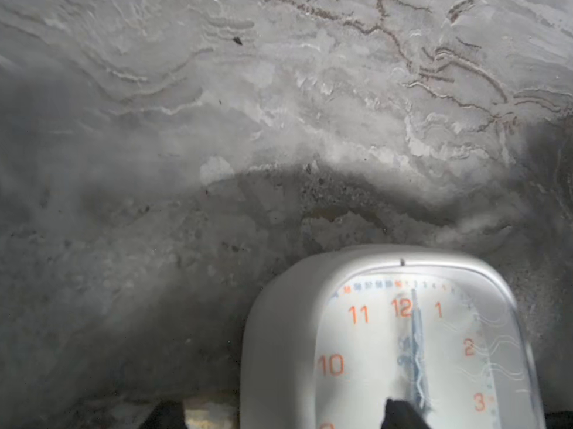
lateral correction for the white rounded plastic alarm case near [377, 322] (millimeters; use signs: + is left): -32
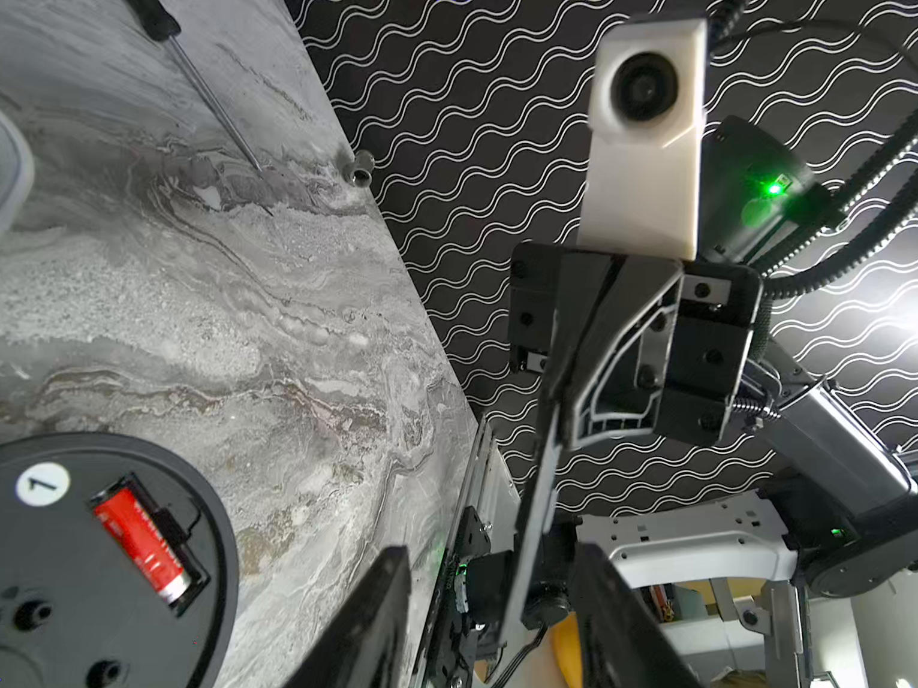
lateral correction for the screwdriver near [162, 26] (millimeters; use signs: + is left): 247
